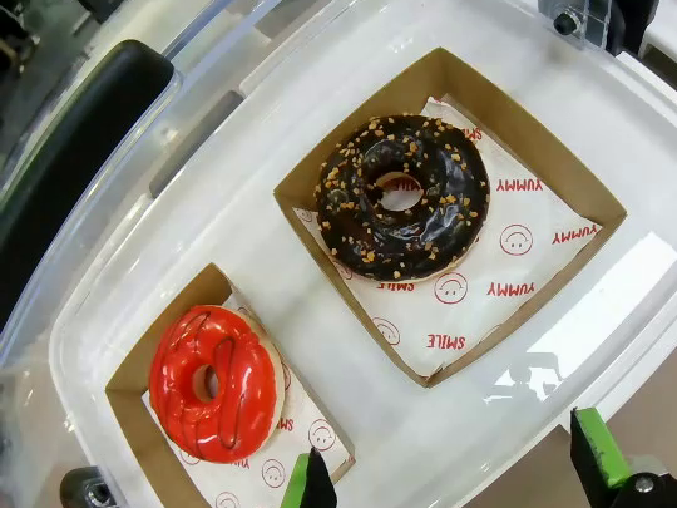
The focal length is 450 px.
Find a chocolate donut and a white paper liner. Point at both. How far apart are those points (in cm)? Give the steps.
Chocolate donut: pixel (385, 245), depth ~ 22.1 cm
White paper liner: pixel (243, 489), depth ~ 25.2 cm
Offset across the image ~ 17.1 cm
Depth offset = 25.2 - 22.1 = 3.1 cm
Total distance = sqrt(offset across the image**2 + depth offset**2) = sqrt(17.1**2 + 3.1**2) = 17.4 cm
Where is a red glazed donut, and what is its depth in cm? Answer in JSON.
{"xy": [221, 428], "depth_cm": 23.0}
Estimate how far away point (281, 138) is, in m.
0.284
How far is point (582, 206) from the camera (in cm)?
22.3
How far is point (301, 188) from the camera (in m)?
0.246
